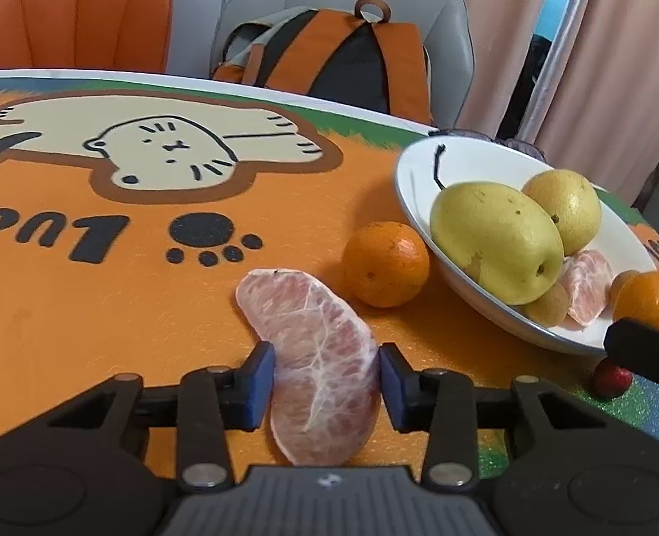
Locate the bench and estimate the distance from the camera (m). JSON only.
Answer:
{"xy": [51, 317], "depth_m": 0.163}

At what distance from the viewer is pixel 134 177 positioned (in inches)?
9.91

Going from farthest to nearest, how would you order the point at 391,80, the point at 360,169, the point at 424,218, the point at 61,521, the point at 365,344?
the point at 391,80, the point at 360,169, the point at 424,218, the point at 365,344, the point at 61,521

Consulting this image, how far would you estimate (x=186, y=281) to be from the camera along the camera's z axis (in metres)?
0.199

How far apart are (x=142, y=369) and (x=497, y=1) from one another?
1.505 meters

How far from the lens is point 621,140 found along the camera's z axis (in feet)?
4.626

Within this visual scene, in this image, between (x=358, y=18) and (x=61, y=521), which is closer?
(x=61, y=521)

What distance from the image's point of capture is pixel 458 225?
19.6 centimetres

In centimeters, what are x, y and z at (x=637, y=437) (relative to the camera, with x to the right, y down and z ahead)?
(5.6, 3.1, 5.6)

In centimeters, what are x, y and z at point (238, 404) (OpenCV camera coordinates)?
(-2.3, 3.4, 10.0)

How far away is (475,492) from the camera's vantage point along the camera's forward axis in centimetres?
5.7

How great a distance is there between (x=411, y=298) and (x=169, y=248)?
0.128 meters

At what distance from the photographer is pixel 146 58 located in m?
0.770

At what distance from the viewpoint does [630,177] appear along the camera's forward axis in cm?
154.0

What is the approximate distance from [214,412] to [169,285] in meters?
0.127

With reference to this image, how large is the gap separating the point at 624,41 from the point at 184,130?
1650 mm

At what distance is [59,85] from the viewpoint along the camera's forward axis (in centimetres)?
34.5

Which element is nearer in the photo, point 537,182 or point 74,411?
point 74,411

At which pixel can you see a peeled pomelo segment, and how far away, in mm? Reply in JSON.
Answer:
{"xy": [318, 362], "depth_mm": 145}
